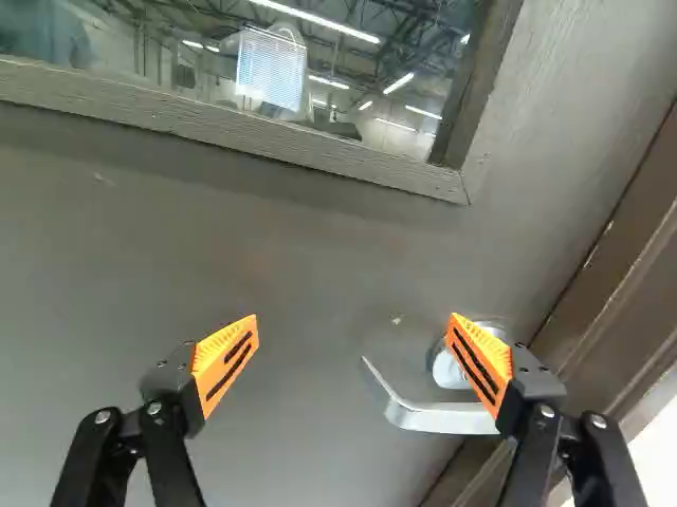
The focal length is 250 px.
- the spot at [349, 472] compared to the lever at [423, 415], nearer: the lever at [423, 415]
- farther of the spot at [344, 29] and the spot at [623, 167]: the spot at [623, 167]
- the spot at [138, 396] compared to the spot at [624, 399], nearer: the spot at [624, 399]
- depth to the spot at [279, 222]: 18 cm
